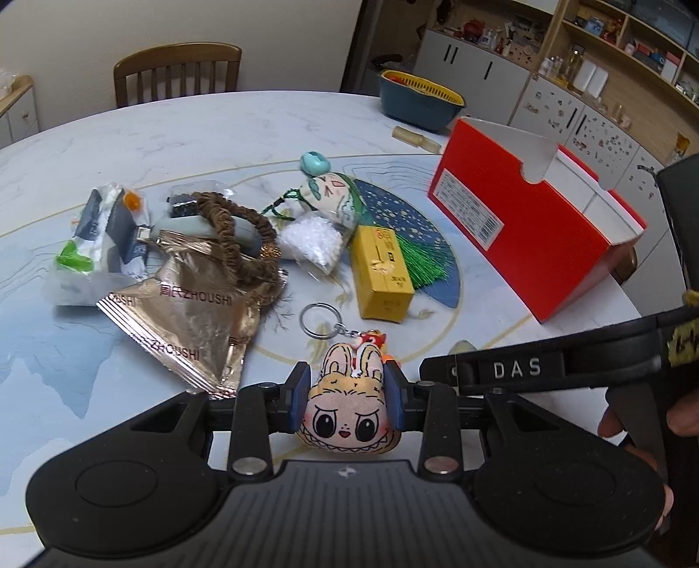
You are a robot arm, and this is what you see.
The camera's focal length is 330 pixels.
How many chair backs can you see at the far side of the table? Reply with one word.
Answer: One
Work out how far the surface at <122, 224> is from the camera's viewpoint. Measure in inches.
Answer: 8
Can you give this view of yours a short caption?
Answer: Gripper holding a cartoon keychain above a cluttered table
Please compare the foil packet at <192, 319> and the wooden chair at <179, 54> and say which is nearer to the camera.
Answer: foil packet
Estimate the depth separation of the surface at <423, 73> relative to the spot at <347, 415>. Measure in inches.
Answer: 81
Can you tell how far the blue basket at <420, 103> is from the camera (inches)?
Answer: 20
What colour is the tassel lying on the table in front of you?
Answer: Green
